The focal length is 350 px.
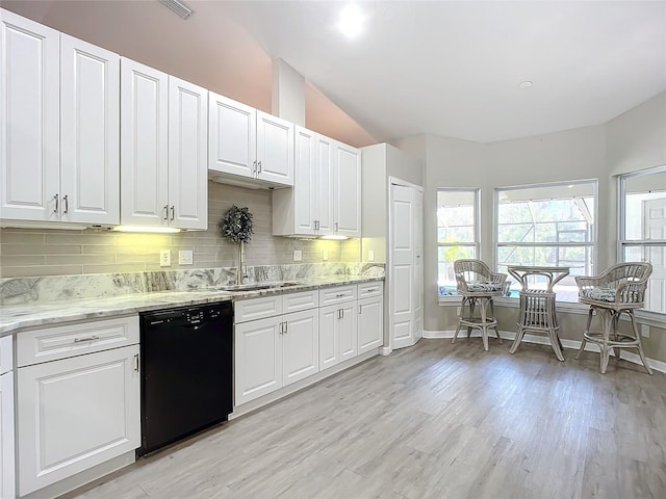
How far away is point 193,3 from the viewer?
2703 mm

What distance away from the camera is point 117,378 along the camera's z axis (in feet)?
6.20

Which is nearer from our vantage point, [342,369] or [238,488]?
[238,488]

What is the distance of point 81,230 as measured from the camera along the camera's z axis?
228 centimetres

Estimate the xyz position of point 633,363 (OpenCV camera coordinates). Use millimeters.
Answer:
(3254, 1235, 3768)

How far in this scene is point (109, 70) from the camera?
210cm

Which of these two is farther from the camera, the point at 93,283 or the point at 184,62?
the point at 184,62

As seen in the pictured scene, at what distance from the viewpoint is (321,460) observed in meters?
2.06

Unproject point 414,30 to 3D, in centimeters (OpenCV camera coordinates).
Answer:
(69, -186, 295)

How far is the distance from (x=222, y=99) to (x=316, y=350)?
2.26 meters

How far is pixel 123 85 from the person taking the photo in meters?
2.16

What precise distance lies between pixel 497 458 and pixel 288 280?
7.82 ft

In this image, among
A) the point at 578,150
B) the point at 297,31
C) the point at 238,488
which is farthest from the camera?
the point at 578,150

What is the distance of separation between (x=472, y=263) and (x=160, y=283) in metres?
3.77

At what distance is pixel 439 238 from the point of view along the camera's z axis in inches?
195

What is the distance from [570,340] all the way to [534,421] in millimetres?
2453

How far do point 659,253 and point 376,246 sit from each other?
2994 mm

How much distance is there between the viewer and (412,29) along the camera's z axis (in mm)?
2938

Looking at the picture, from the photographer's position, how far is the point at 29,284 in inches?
80.2

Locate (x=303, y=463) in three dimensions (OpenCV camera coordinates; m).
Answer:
(-0.17, 1.25, 2.03)

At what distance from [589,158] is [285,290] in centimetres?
413

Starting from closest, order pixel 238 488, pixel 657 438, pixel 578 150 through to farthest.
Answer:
pixel 238 488 → pixel 657 438 → pixel 578 150
